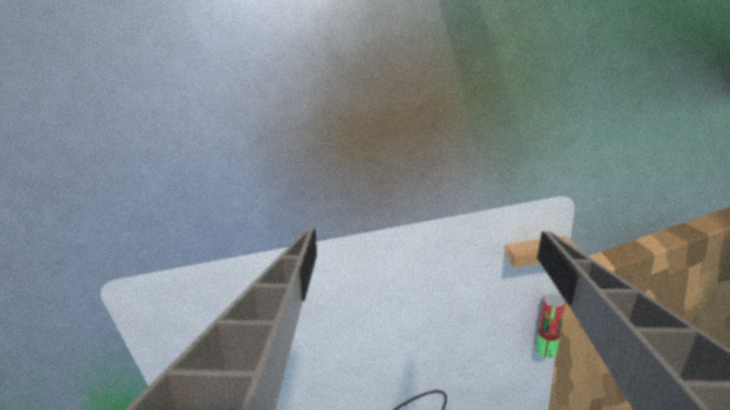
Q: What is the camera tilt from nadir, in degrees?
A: Around 28 deg.
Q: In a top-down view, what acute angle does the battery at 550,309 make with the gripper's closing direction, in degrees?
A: Around 86 deg.
